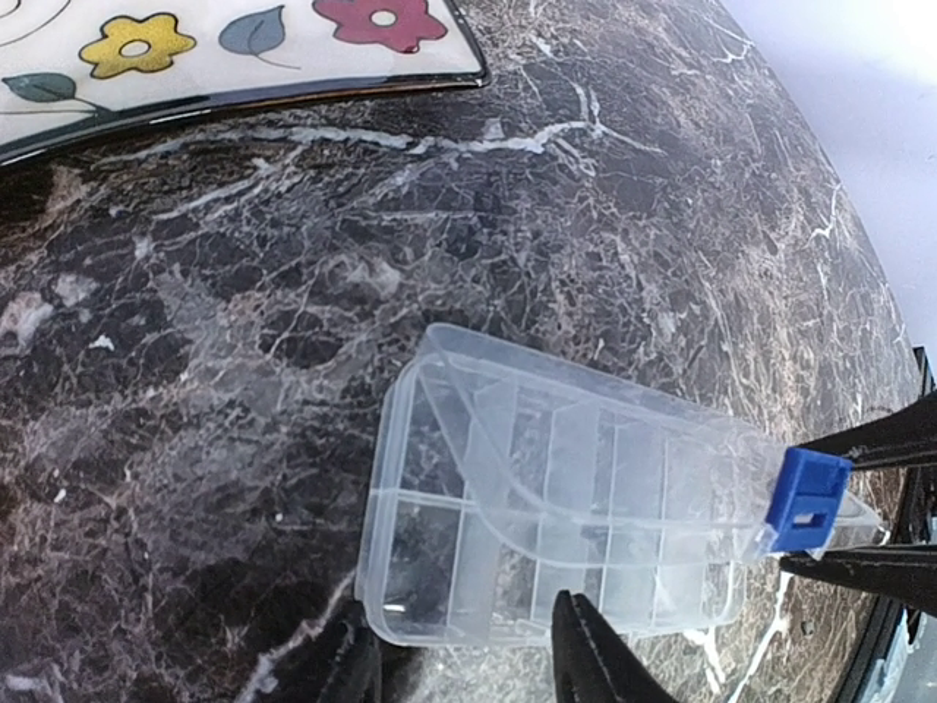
Nearer to the end effector: the blue latch or the flowered plate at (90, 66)?
Options: the flowered plate | the blue latch
Answer: the blue latch
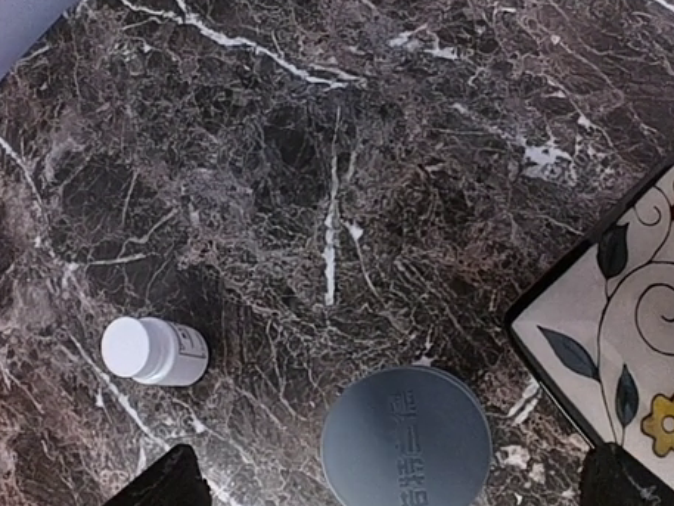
Nearer to the end effector: the grey cap or the bottle at (152, 351)?
Options: the bottle | the grey cap
Answer: the grey cap
